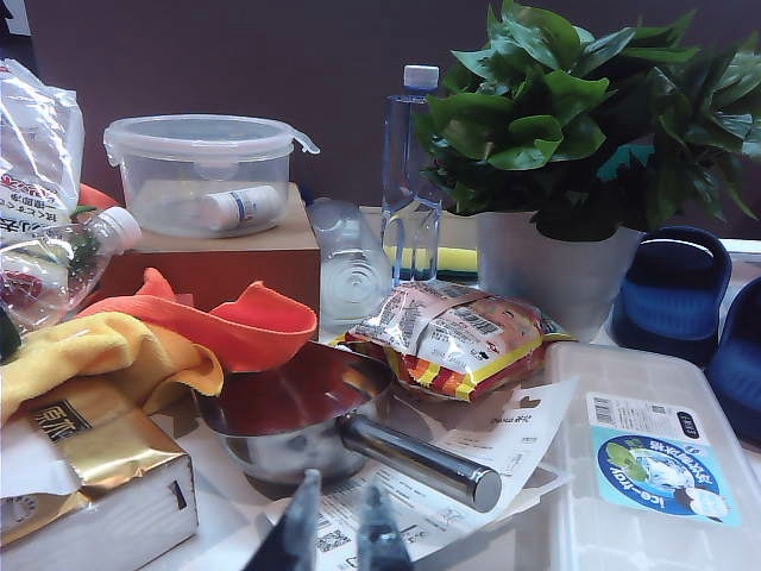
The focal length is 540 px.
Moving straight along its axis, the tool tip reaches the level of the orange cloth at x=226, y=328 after 9 inches.
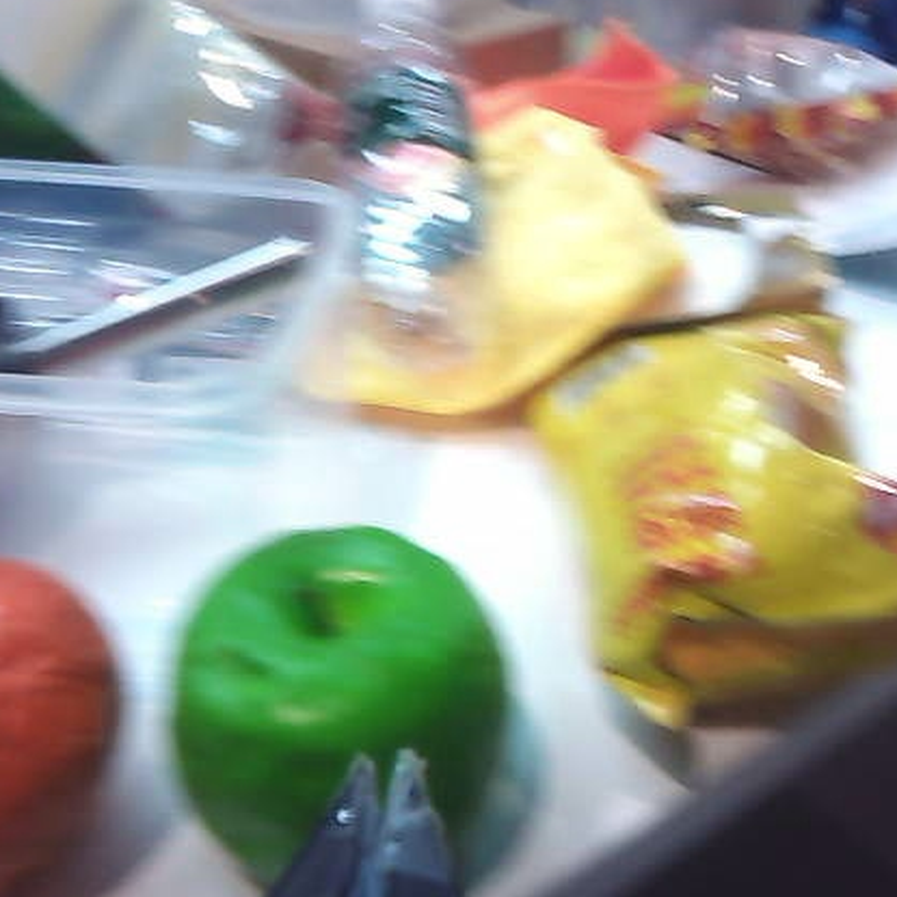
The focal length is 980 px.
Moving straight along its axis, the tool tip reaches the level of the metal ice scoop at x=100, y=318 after 9 inches.
